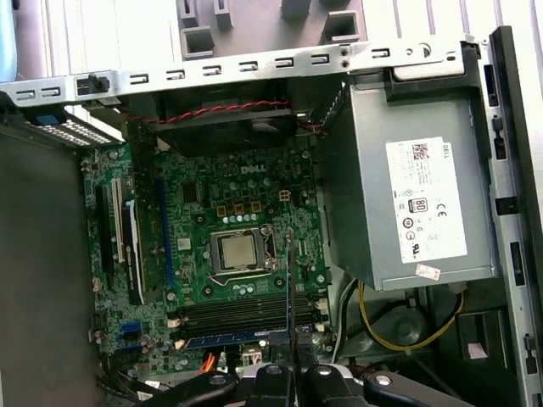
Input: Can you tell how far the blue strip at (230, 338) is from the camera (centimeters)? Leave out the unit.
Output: 32.9
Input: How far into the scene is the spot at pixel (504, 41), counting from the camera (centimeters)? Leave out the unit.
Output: 20.5
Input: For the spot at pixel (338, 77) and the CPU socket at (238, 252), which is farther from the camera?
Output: CPU socket at (238, 252)
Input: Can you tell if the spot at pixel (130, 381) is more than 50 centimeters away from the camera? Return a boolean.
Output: False
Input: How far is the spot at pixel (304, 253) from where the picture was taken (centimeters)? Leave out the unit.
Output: 35.3
